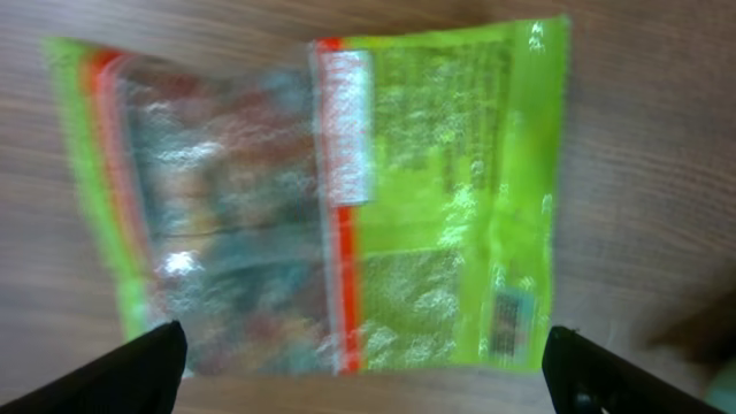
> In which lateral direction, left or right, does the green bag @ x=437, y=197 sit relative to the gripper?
right
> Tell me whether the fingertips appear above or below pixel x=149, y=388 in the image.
above
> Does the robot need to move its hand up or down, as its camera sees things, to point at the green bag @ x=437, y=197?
up
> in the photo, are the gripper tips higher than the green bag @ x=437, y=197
no
